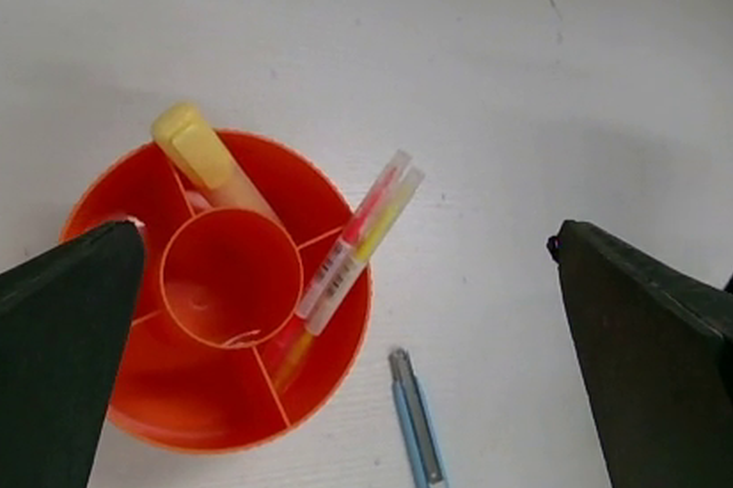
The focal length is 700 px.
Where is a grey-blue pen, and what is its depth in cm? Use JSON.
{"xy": [428, 458], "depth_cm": 42.5}
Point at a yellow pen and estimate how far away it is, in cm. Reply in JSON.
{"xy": [366, 235], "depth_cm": 34.0}
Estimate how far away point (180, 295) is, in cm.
37.5
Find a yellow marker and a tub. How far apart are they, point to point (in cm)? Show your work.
Yellow marker: pixel (203, 155), depth ≈ 31.8 cm
Tub: pixel (185, 389), depth ≈ 33.7 cm
Offset in the image plane ≈ 11.5 cm
Depth offset = 33.7 - 31.8 = 1.9 cm
Straight-line distance = sqrt(offset in the image plane^2 + depth offset^2) = sqrt(11.5^2 + 1.9^2) = 11.7 cm
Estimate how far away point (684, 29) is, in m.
0.638
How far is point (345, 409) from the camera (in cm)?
42.0
